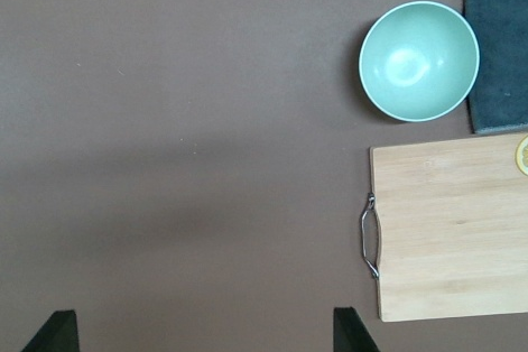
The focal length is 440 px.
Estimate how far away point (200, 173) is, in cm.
57.1
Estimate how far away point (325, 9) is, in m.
0.533
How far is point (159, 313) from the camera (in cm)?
60.3
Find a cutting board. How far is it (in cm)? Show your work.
Location: (475, 231)
Opposite edges: (478, 137), (490, 312)
Size in pixels = √((490 - 478)² + (312 - 137)²) = 175 px
Actual size ≈ 23.5 cm
Distance = focal length · actual size / size in pixels = 440 · 23.5 / 175 = 59.1 cm
